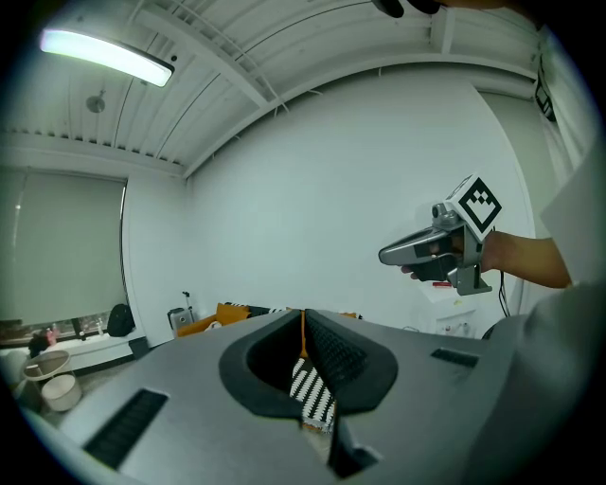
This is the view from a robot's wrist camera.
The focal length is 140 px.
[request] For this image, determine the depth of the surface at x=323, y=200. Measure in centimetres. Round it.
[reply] Approx. 133 centimetres
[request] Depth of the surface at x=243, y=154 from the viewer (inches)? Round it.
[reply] Approx. 72 inches
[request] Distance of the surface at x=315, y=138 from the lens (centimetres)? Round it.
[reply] Approx. 137 centimetres
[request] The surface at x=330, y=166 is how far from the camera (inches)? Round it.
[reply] Approx. 51 inches
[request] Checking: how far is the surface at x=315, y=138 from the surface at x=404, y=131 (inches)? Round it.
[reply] Approx. 36 inches
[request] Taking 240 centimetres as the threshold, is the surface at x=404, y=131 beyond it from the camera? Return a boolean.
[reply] False
